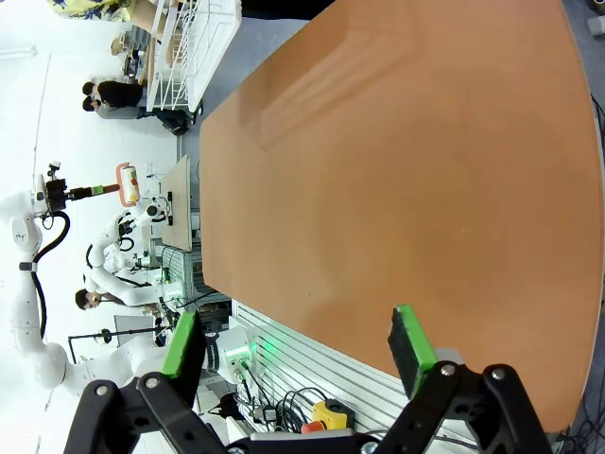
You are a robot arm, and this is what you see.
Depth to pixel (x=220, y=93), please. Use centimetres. 337.0 cm.
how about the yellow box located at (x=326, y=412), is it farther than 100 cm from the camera No.
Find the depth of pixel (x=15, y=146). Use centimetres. 257.5 cm.
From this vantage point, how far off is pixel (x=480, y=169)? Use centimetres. 33.2 cm.
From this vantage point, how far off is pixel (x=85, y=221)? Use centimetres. 299.3 cm.
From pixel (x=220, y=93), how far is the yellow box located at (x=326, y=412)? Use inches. 134.9 in.
